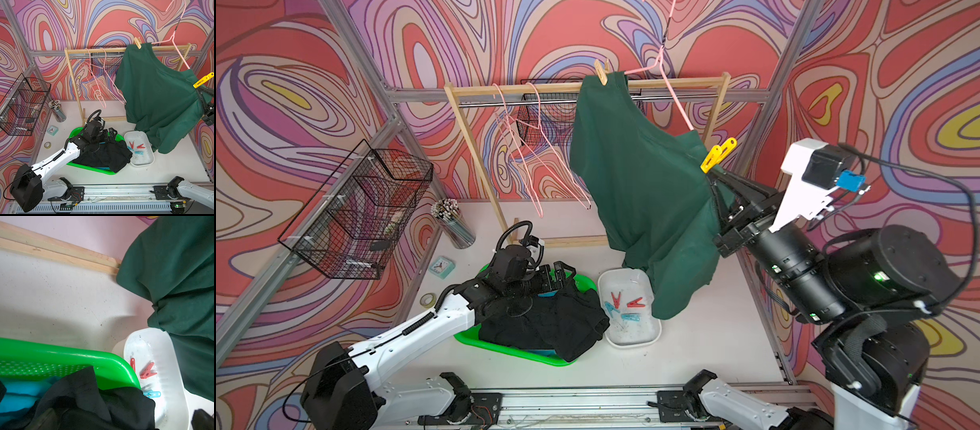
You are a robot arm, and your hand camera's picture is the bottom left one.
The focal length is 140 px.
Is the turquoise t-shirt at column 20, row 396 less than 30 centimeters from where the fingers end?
yes
